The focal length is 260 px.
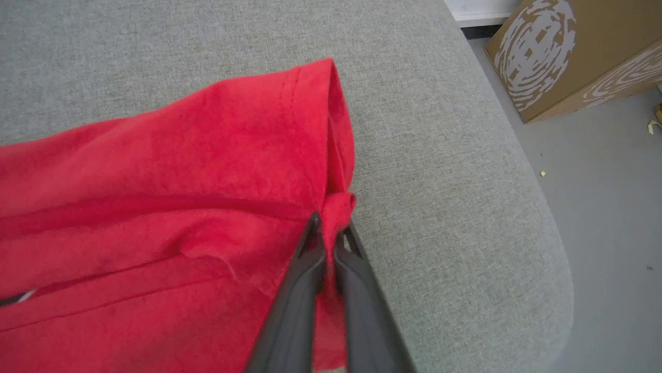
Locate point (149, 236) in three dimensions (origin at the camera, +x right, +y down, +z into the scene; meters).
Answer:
(-0.081, 0.023, 0.114)

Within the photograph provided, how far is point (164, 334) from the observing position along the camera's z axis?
10.8 cm

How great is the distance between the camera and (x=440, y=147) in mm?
173

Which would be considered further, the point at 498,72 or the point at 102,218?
the point at 498,72

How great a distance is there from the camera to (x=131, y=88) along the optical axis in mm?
143

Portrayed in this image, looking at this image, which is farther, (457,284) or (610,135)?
(610,135)

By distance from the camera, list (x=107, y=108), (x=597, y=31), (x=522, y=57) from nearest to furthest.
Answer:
1. (x=107, y=108)
2. (x=597, y=31)
3. (x=522, y=57)

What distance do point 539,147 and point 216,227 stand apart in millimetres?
770

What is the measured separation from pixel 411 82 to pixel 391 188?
8.5 centimetres

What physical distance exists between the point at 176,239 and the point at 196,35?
0.130m

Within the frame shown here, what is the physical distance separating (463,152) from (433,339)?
0.394ft

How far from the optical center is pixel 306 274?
7.3cm

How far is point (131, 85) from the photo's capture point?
0.470 ft

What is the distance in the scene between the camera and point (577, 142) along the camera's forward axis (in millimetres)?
631

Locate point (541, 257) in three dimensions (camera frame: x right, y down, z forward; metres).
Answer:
(0.141, 0.048, 0.165)

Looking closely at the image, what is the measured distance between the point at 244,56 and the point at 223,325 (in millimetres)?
153

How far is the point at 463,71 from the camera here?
203 mm

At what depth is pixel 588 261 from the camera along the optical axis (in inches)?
20.93

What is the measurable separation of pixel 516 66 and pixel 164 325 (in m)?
0.815

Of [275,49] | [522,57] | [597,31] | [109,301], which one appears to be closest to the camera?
[109,301]

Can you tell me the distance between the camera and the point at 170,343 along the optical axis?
0.109 m

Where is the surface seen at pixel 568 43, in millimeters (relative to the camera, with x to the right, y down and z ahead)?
(487, -288, 493)

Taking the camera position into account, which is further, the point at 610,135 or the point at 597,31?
the point at 610,135
